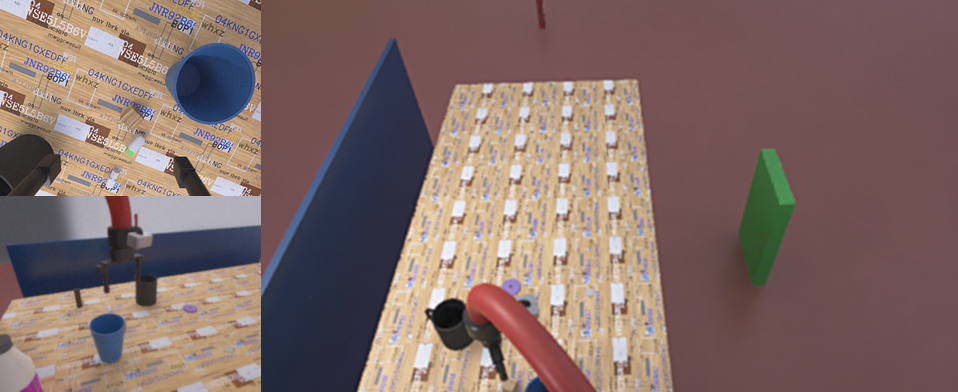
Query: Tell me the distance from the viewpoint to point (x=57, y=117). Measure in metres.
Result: About 0.274 meters
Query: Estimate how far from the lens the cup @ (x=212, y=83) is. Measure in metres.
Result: About 0.231 meters
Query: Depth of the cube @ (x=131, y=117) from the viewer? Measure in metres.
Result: About 0.247 meters
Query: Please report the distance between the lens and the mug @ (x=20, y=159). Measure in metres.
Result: About 0.218 meters
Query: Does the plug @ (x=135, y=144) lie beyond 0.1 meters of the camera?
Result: Yes
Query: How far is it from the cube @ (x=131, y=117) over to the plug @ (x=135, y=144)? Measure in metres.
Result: About 0.050 meters
